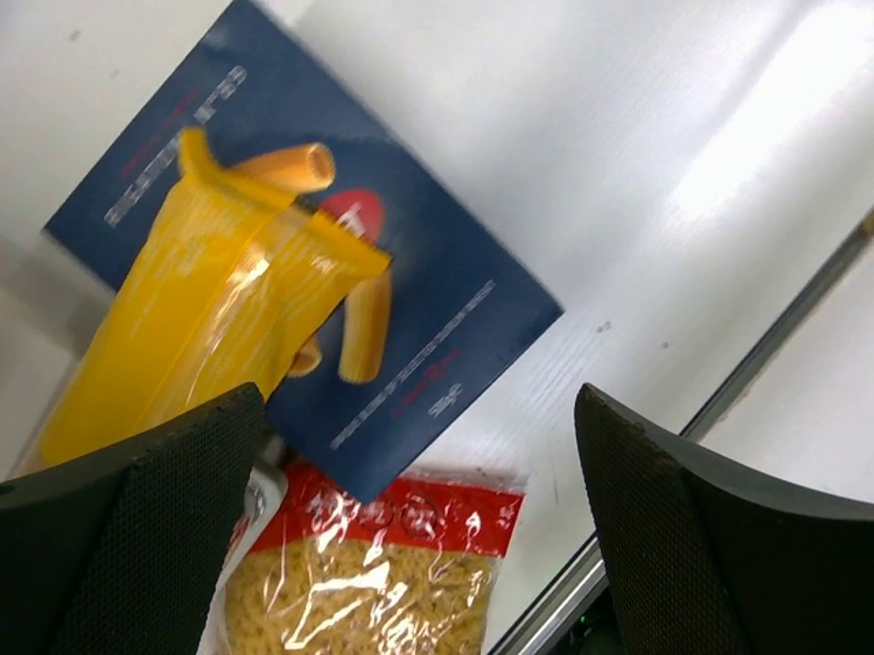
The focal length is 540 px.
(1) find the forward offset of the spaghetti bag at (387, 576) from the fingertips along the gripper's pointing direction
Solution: 0.7 centimetres
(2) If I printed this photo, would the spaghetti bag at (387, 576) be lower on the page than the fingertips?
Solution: yes
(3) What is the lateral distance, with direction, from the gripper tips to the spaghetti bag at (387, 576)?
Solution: left 2.4 centimetres
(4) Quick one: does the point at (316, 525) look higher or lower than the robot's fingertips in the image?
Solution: lower
